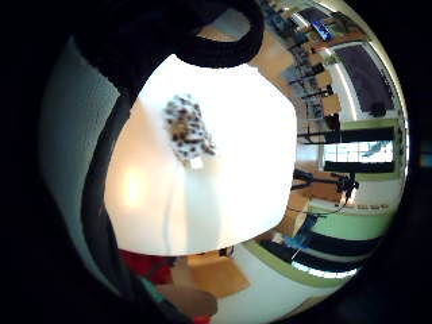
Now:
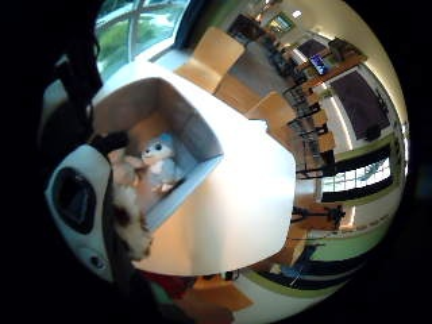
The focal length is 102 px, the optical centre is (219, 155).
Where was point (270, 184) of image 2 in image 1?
[262, 130]
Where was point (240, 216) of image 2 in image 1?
[214, 173]
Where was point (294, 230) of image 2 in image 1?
[295, 197]
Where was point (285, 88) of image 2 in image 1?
[285, 47]
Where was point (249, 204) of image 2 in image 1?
[226, 155]
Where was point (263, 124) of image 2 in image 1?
[256, 71]
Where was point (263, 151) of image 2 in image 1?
[249, 85]
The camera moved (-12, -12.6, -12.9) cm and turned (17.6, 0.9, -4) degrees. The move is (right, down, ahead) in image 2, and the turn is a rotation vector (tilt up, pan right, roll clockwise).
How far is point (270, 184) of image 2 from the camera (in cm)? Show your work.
Match in image 1: (262, 130)
Lens distortion: too large to triangulate
Depth by eye ≈ 51.6 cm
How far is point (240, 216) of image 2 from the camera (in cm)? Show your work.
Match in image 1: (214, 173)
Lens distortion: too large to triangulate
Depth by eye ≈ 39.6 cm
